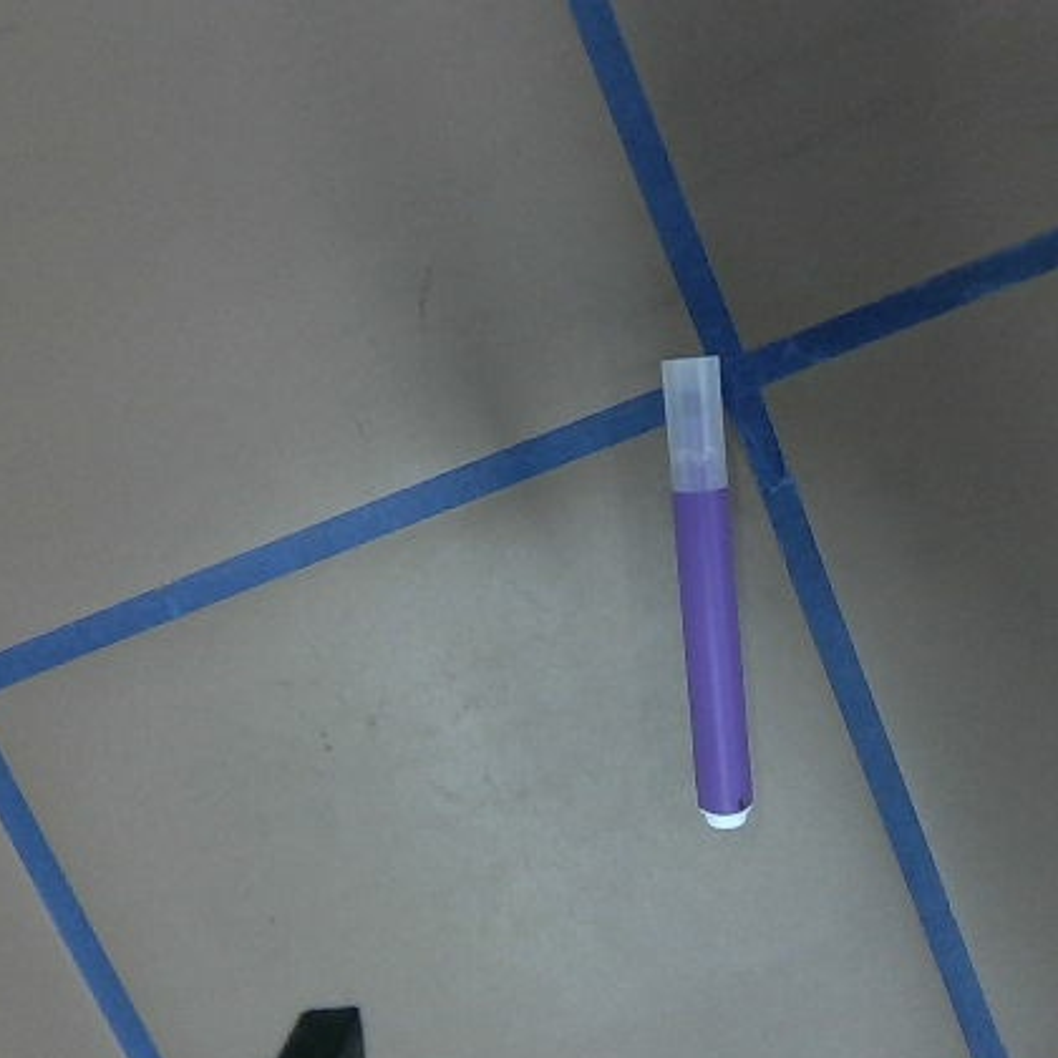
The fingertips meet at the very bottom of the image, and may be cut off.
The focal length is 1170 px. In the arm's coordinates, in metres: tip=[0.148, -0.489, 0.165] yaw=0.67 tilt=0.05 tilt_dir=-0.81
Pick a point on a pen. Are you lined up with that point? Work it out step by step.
Pen: pixel (704, 540)
Spot straight below the gripper: (668, 708)
Gap right in the picture ≈ 0.011 m
Gap up in the picture ≈ 0.050 m
Picture right, in the arm's axes = (cos(yaw), sin(yaw)) = (cos(0.67), sin(0.67)) = (0.784, 0.621)
Picture up, in the arm's axes = (-sin(yaw), cos(yaw)) = (-0.621, 0.784)
Move = gap right × picture right + gap up × picture up = 0.011 × (0.784, 0.621) + 0.050 × (-0.621, 0.784) = (-0.022, 0.046) m
Goal = tip + move = (0.148, -0.489) + (-0.022, 0.046) = (0.126, -0.443) m
Length of the move = √((-0.022)² + 0.046²) = 0.051 m
Lined up (within 0.02 m)? 0.051 ≥ 0.02, so no
